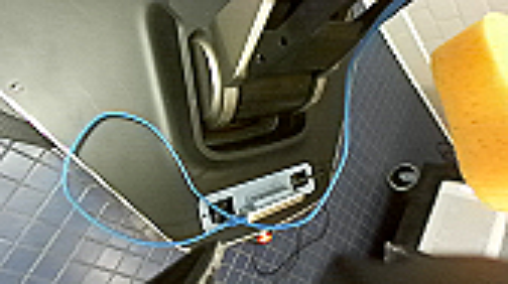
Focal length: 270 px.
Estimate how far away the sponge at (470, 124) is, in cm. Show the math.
True span ≈ 17.1 cm
Opposite edges: (470, 28), (470, 185)
Span in pixels = 185 - 28 = 157 px
Distance from the camera = focal length * true span / span in pixels = 270 * 17.1 / 157 = 29.4 cm
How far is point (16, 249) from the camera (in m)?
0.54
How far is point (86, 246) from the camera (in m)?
0.60
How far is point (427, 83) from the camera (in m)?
1.31
